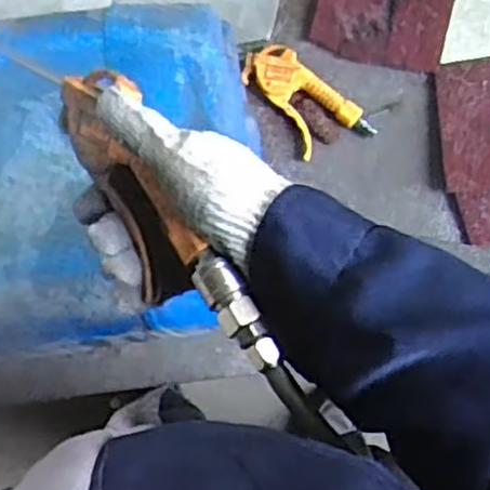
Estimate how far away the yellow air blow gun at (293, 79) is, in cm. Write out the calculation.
Opposite edges: (246, 52), (376, 133)
True size ≈ 17.2 cm
Size in pixels = √((376 - 246)² + (133 - 52)²) = 153 px
Focal length ≈ 770 px
Depth = focal length × true size / size in pixels = 770 × 17.2 / 153 = 86.6 cm
